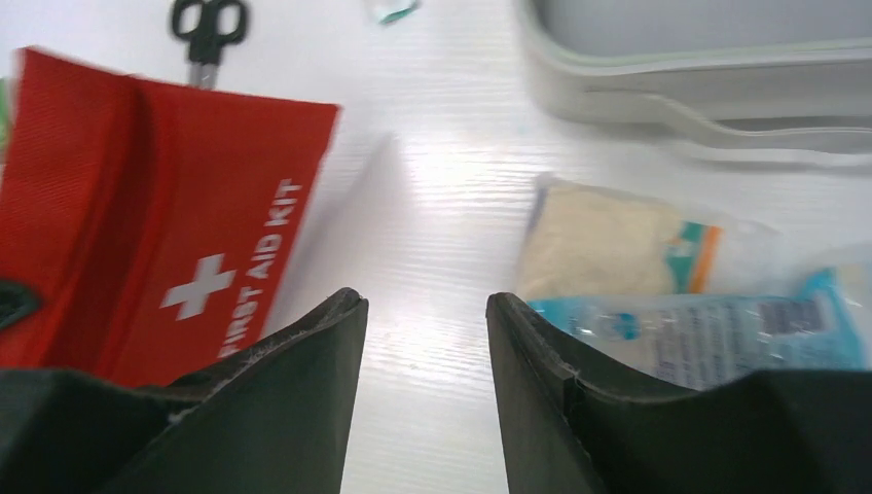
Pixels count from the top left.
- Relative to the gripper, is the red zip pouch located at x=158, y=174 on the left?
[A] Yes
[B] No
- A
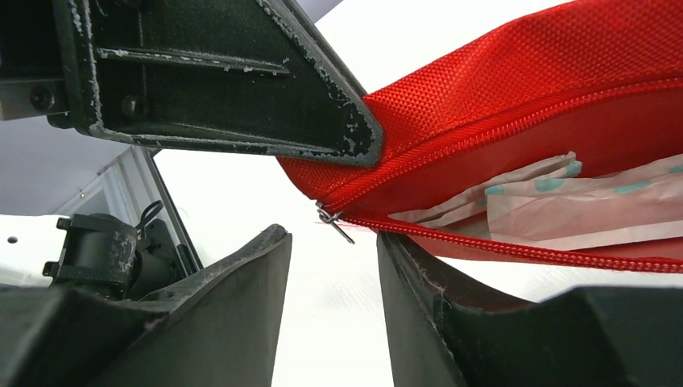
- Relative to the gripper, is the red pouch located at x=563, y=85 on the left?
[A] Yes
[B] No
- B
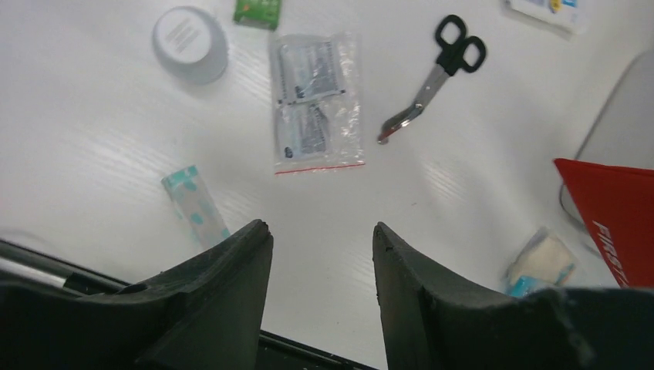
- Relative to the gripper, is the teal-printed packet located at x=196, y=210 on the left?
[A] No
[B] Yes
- B
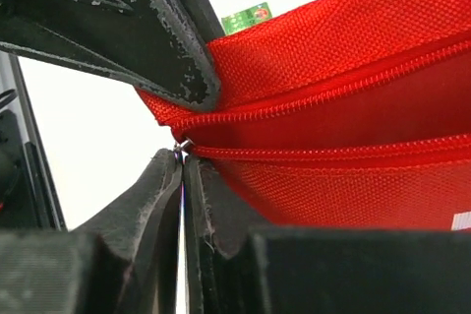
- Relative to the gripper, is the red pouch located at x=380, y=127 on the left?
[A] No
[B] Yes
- A
